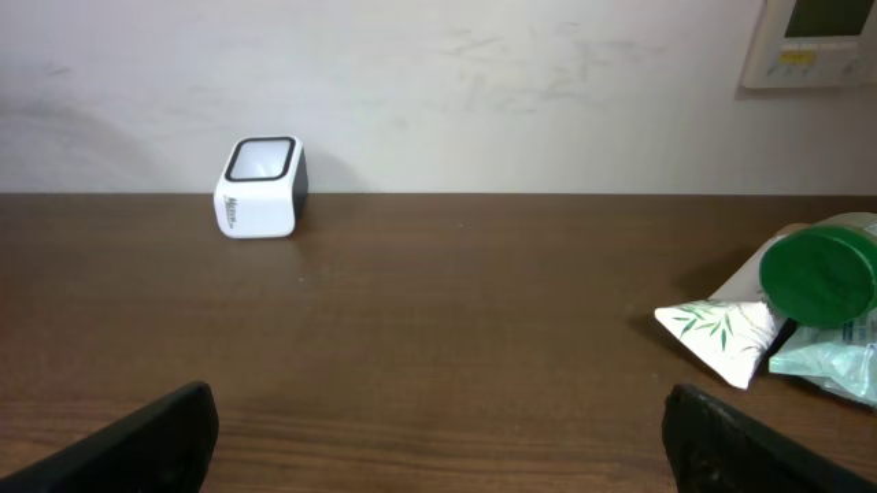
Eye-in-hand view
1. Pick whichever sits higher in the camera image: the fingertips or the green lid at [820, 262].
the green lid at [820, 262]
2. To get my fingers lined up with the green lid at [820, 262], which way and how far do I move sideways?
26.4 centimetres right
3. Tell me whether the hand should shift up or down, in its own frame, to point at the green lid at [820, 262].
down
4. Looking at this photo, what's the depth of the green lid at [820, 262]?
around 30.3 centimetres
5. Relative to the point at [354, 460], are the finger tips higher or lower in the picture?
higher
